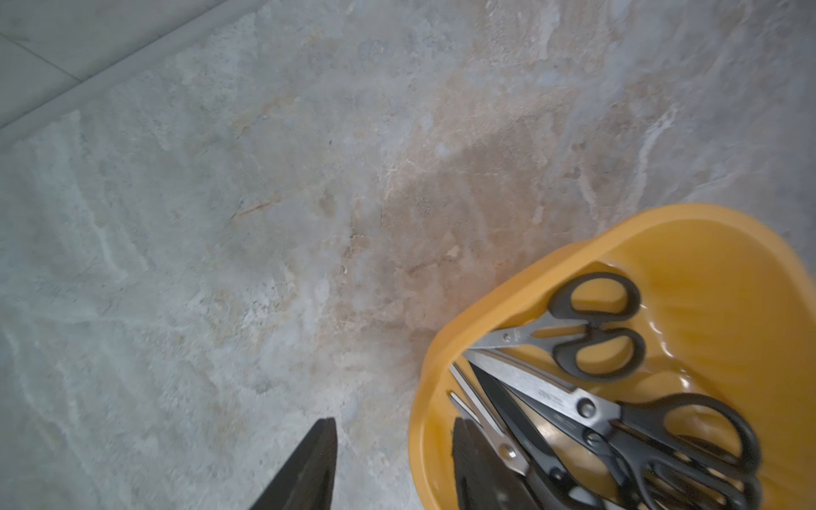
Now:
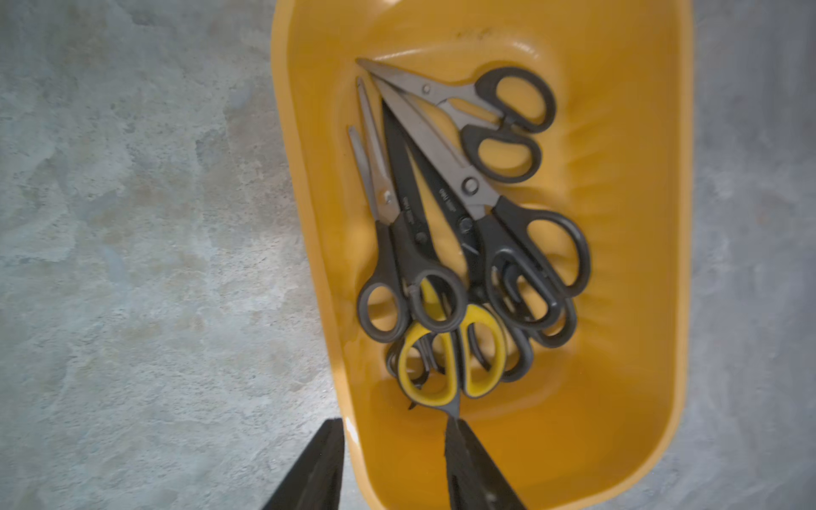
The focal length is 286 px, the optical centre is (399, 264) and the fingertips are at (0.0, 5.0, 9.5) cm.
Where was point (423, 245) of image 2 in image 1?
[562, 482]
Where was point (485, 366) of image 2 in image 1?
out of view
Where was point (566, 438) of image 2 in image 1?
out of view
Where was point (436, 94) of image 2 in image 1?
[519, 336]
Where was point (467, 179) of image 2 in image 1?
[580, 403]
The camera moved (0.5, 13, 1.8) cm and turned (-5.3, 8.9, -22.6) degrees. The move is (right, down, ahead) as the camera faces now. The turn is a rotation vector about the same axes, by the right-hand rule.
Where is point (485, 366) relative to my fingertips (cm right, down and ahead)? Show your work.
Match in image 1: out of view, so can't triangulate
Depth by eye ≈ 17.9 cm
Right of the camera ≈ 5.4 cm
Down from the camera ≈ 6.0 cm
Offset = (right, down, depth) − fingertips = (5.4, 6.0, 17.9) − (0.0, 5.0, 9.5) = (5.4, 1.0, 8.4) cm
Between the fingers? no
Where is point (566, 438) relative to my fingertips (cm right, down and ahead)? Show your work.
Match in image 1: out of view, so can't triangulate
Depth by eye ≈ 16.5 cm
Right of the camera ≈ 9.7 cm
Down from the camera ≈ 9.4 cm
Offset = (right, down, depth) − fingertips = (9.7, 9.4, 16.5) − (0.0, 5.0, 9.5) = (9.7, 4.4, 7.0) cm
Between the fingers? no
